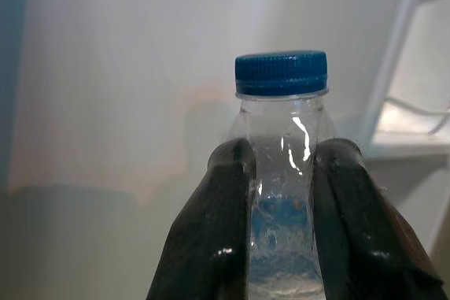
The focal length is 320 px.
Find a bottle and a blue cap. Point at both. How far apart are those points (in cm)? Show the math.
Bottle: pixel (280, 83), depth ~ 8.9 cm
Blue cap: pixel (297, 72), depth ~ 8.8 cm
Offset across the image ~ 0.6 cm
Depth offset = 8.9 - 8.8 = 0.1 cm
Distance = sqrt(offset across the image**2 + depth offset**2) = sqrt(0.6**2 + 0.1**2) = 0.6 cm
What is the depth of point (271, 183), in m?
0.10
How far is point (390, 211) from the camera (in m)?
0.07
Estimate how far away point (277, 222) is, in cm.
9.4
